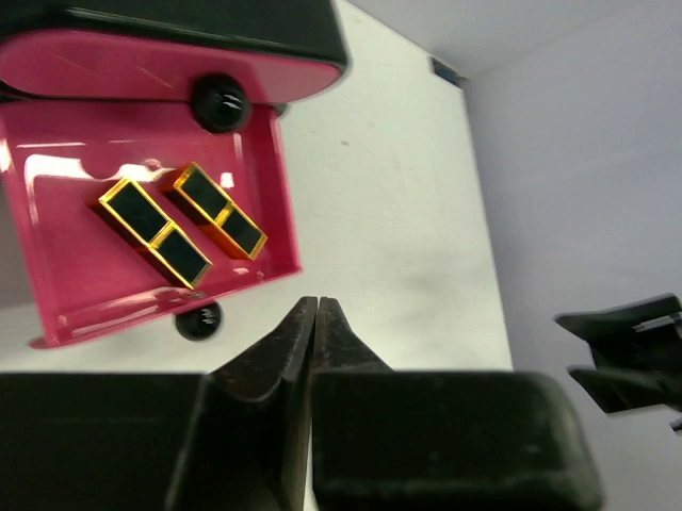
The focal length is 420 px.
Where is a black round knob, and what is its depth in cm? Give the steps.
Position in the image: (221, 106)
Edge pixels: (206, 77), (232, 130)
Size in the image = sqrt((232 - 206)^2 + (130 - 77)^2) = 59 px
Actual size ≈ 2.8 cm
Depth = focal length * actual size / size in the image = 420 * 2.8 / 59 = 19.9 cm
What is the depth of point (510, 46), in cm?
76.8
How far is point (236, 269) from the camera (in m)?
0.31
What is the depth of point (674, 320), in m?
0.43
